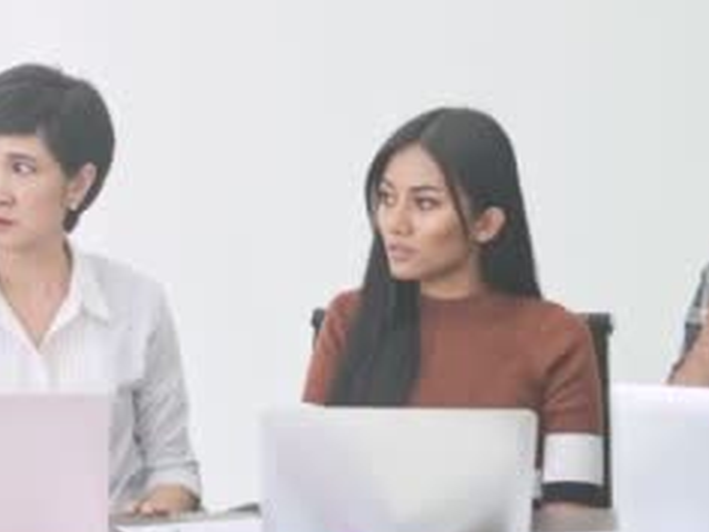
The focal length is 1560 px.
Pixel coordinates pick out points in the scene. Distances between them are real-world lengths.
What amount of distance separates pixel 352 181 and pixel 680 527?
1914 millimetres

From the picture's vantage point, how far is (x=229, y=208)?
349 cm

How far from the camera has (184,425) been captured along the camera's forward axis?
8.56 feet

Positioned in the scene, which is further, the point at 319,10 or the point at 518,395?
the point at 319,10

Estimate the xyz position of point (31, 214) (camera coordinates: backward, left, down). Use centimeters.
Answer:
(-252, 53, -8)

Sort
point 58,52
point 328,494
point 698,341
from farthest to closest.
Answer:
1. point 58,52
2. point 698,341
3. point 328,494

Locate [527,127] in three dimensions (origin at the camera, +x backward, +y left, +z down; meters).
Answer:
(-3.56, -0.38, -0.31)

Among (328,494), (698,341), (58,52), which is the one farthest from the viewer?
(58,52)

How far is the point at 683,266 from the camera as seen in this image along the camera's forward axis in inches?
143

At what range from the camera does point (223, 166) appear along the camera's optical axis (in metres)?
3.48

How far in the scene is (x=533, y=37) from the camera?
3.55 metres

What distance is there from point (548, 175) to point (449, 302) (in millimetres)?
1095

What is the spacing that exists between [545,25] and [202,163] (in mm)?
826

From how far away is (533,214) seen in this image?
3576 mm

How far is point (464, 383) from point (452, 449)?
775 millimetres

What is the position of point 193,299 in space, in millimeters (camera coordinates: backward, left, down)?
(-3497, 360, 74)

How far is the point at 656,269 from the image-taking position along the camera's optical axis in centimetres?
362

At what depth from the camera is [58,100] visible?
101 inches

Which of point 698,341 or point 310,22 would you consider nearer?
point 698,341

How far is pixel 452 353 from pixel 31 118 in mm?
777

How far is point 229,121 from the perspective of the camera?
3469mm

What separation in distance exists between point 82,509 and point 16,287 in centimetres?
99

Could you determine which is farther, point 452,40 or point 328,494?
point 452,40
